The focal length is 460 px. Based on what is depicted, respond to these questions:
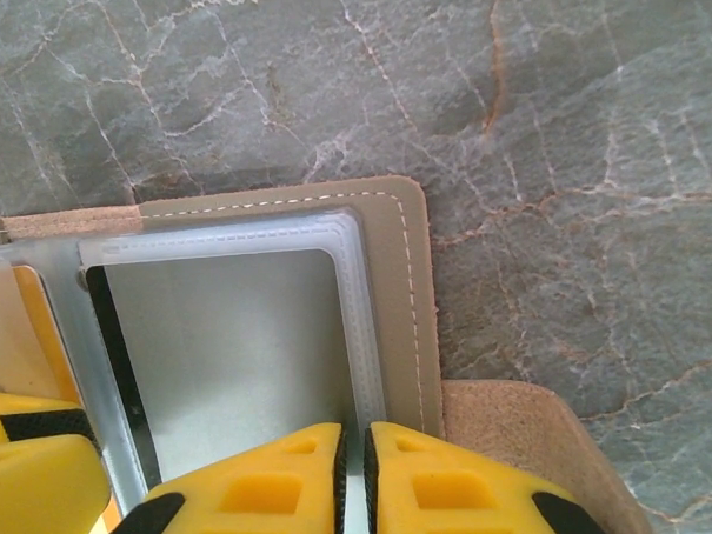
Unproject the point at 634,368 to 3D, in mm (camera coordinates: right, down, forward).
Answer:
(49, 18, 80)

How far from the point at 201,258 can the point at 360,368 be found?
38 mm

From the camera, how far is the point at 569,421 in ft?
0.270

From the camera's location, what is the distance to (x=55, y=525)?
0.079m

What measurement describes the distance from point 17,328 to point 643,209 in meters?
0.132

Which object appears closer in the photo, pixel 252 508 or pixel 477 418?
pixel 252 508

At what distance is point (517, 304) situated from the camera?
0.083 m

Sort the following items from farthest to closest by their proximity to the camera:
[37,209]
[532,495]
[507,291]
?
[37,209] → [507,291] → [532,495]

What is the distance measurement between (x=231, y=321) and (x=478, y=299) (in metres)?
0.049

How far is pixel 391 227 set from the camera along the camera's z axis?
0.082 meters

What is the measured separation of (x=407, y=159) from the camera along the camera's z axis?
8.2 cm

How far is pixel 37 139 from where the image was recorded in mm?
106

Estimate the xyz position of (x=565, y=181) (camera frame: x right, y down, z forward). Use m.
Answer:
(0.035, -0.014, 0.076)

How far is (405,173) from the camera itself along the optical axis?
83 millimetres

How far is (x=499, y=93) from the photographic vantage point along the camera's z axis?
7.5cm

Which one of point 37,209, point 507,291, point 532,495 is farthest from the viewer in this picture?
point 37,209

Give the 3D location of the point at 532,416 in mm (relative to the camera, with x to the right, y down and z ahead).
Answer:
(34, 29, 87)

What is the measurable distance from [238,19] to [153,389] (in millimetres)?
79

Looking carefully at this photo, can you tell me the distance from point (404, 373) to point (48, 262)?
8.0 cm

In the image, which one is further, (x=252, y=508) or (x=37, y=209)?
(x=37, y=209)

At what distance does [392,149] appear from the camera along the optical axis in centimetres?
8.3

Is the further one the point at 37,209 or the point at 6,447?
the point at 37,209

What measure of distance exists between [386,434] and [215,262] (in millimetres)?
45
